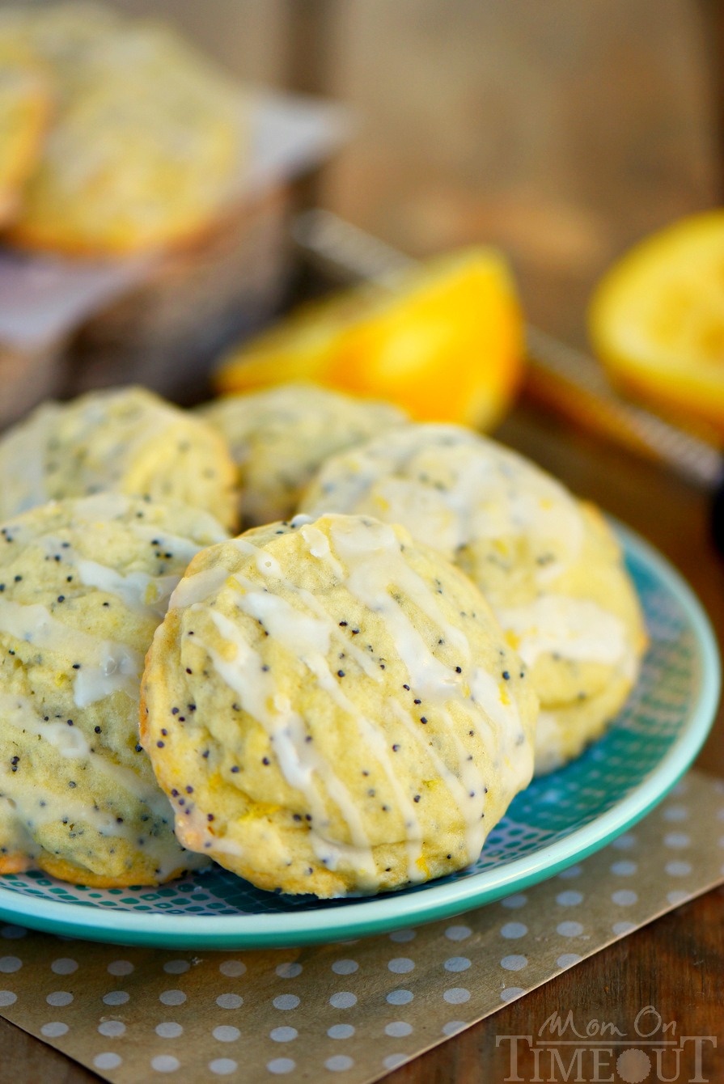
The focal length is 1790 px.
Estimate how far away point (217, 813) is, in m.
0.28
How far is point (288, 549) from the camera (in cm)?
29.2
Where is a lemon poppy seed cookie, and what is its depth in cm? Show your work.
Location: (332, 708)
Edge pixels: (171, 607), (502, 815)
Apparent size = √((502 - 171)² + (815 - 607)²) = 391 px
Actual size ≈ 6.1 cm
Distance from the camera = focal length × actual size / apparent size = 1790 × 6.1 / 391 = 27.9 cm
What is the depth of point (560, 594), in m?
0.33
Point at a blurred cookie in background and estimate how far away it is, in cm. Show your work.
Location: (290, 440)
Edge pixels: (236, 464), (391, 404)
Apparent size = √((391 - 236)² + (464 - 404)²) = 166 px
Actual size ≈ 3.3 cm
Distance from the camera = focal length × actual size / apparent size = 1790 × 3.3 / 166 = 35.6 cm
